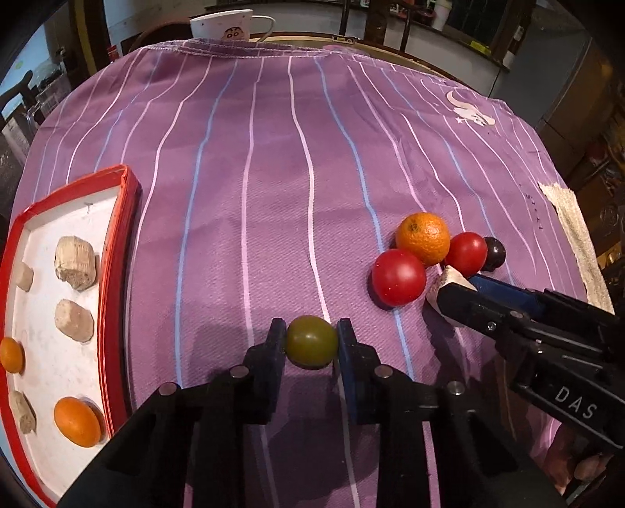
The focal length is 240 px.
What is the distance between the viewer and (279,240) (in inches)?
5.81

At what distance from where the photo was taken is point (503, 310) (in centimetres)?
8.3

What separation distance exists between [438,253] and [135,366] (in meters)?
0.194

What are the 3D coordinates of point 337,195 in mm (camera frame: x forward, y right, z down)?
(166, 19, -48)

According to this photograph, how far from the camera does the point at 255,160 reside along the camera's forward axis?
0.566 feet

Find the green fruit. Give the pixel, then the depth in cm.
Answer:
(311, 342), 10.5 cm

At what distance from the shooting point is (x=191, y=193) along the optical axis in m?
0.155

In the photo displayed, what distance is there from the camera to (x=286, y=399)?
11.2cm

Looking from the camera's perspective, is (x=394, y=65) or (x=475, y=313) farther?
(x=394, y=65)

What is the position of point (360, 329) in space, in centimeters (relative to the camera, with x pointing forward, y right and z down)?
(13.1, 2.8, 3.8)

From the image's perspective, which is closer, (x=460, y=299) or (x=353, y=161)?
(x=460, y=299)

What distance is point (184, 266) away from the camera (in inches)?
5.25

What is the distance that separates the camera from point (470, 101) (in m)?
0.305

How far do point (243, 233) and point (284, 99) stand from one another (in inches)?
7.17

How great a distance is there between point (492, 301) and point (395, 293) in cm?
5.3

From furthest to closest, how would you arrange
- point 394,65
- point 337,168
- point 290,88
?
point 394,65 → point 290,88 → point 337,168

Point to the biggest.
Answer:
[75, 264]

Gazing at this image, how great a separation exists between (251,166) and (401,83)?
321 mm

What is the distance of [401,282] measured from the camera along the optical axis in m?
0.120
